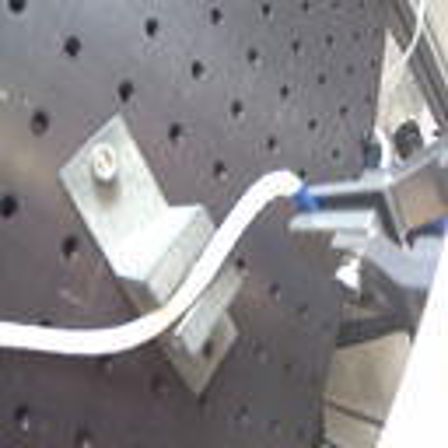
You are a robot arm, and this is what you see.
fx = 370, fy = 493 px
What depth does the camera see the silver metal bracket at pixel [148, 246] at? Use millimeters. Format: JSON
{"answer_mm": 127}

